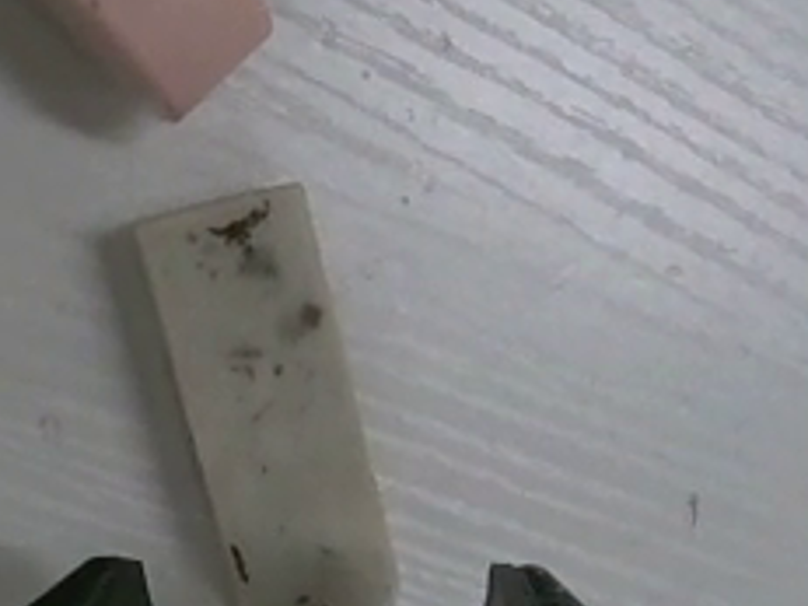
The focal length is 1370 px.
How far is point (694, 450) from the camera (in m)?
0.192
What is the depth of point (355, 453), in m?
0.168
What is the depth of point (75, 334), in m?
0.164
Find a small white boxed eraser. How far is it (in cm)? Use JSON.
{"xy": [236, 271], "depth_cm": 15.9}
